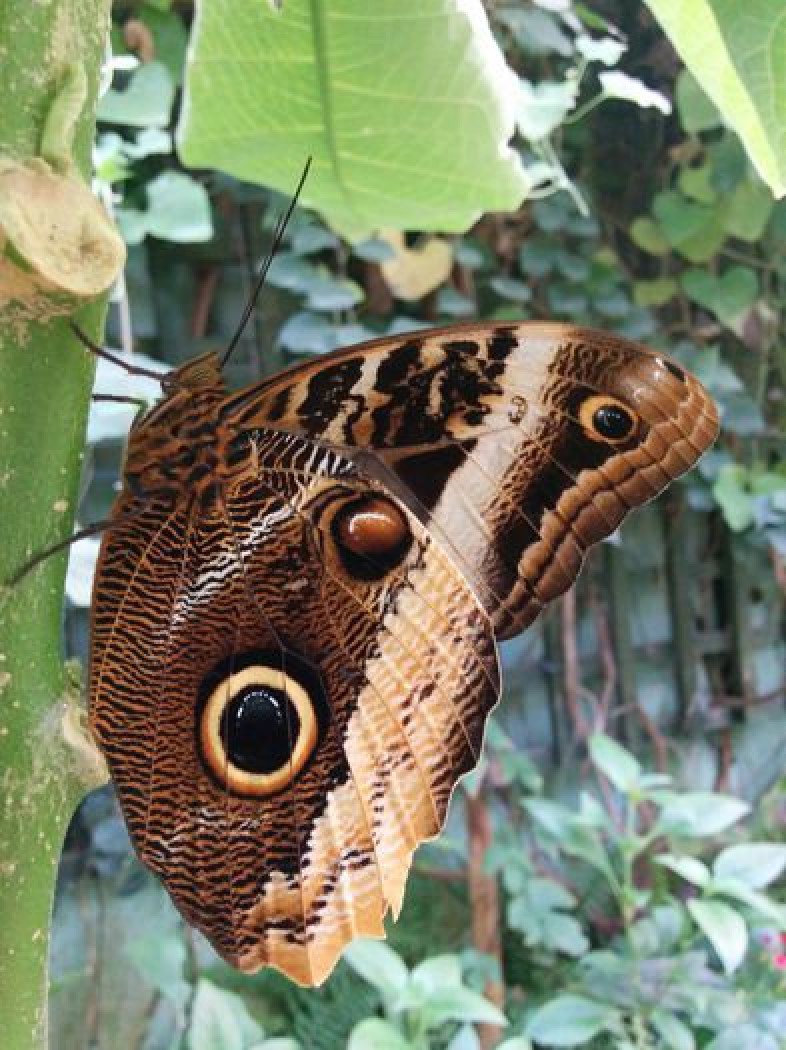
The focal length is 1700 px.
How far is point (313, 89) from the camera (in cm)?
31.9
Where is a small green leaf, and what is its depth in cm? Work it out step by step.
Location: (569, 1021)
Edge pixels: (527, 1029), (615, 1013)
Size in the image = sqrt((615 - 527)^2 + (1029 - 1013)^2) = 89 px
Physical size: about 3.5 cm
Distance from the camera = focal length * physical size / size in the image = 1700 * 3.5 / 89 = 66.9 cm
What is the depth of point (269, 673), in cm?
31.3
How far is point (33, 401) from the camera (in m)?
0.22
